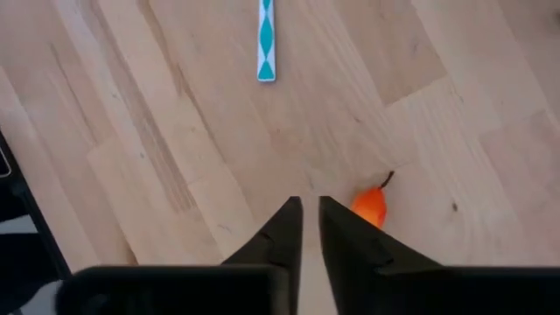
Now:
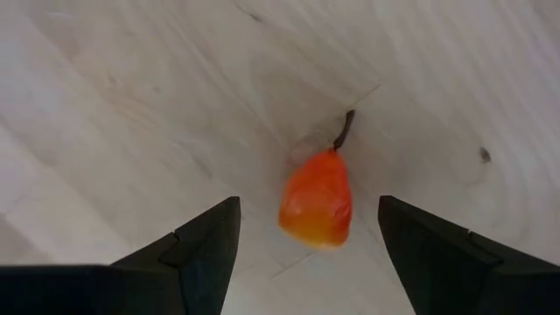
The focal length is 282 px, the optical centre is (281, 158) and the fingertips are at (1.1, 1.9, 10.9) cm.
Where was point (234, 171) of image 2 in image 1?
[326, 187]
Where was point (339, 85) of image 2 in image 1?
[389, 158]
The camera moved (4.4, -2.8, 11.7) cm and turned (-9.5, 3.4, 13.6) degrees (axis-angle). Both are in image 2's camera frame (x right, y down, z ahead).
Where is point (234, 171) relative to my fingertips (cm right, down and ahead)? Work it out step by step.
In image 1: (326, 187)
Lens distortion: small
Corrected for the turn = (326, 187) rotated by (9.5, -3.4, -13.6) degrees = (309, 131)
Shift in x = 309 - 234 = 75 px
Pixels from centre = 309 - 281 = 28 px
Depth = (focal length * move right - pixels from centre * move ahead) / shift = (282 * 4.4 - 28 * 11.7) / 75 = (1240.8 - 327.6) / 75 = 913.2 / 75 = 12.2 cm
Right of the camera = (x - centre x) * depth / focal length = (234 - 281) * 12.2 / 282 = -2.0 cm
Down from the camera = (y - centre y) * depth / focal length = (171 - 158) * 12.2 / 282 = 0.6 cm
From the fingertips = (right, down, depth) - fingertips = (-2.0, 0.6, 12.2) - (1.1, 1.9, 10.9) = (-3.1, -1.3, 1.3) cm
Between the fingers? no
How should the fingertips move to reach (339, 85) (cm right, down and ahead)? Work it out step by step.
In image 1: (389, 158)
Lens distortion: small
Corrected for the turn = (389, 158) rotated by (9.5, -3.4, -13.6) degrees = (364, 88)
Shift in x = 364 - 339 = 25 px
Pixels from centre = 364 - 281 = 83 px
Depth = (focal length * move right - pixels from centre * move ahead) / shift = (282 * 4.4 - 83 * 11.7) / 25 = (1240.8 - 971.1) / 25 = 269.7 / 25 = 10.8 cm
Right of the camera = (x - centre x) * depth / focal length = (339 - 281) * 10.8 / 282 = 2.2 cm
Down from the camera = (y - centre y) * depth / focal length = (85 - 158) * 10.8 / 282 = -2.8 cm
From the fingertips = (right, down, depth) - fingertips = (2.2, -2.8, 10.8) - (1.1, 1.9, 10.9) = (1.1, -4.7, -0.1) cm
Between the fingers? no
